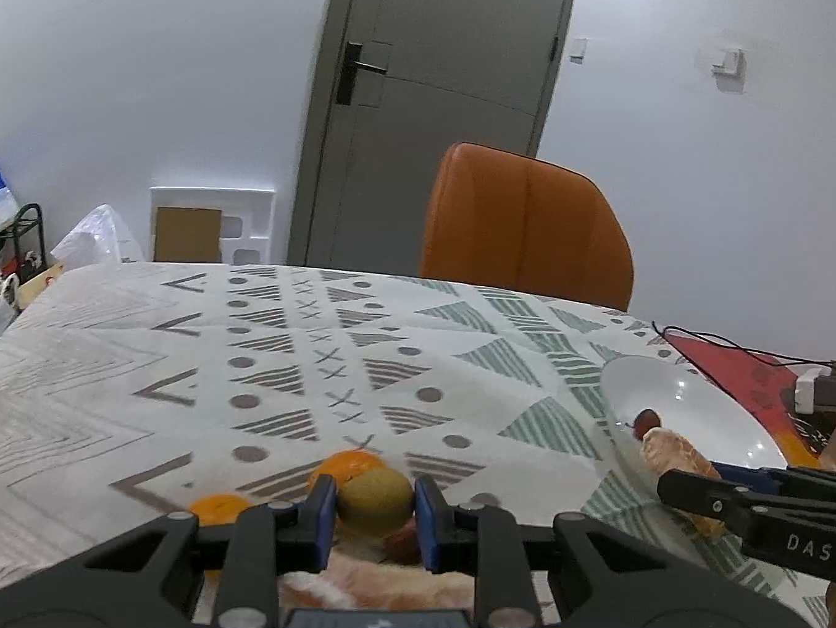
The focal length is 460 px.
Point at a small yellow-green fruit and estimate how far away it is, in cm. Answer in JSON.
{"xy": [374, 500], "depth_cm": 13.4}
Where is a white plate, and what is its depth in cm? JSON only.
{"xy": [689, 406], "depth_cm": 35.0}
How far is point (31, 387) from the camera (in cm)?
23.9
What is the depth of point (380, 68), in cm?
131.1
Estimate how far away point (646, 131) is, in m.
1.016
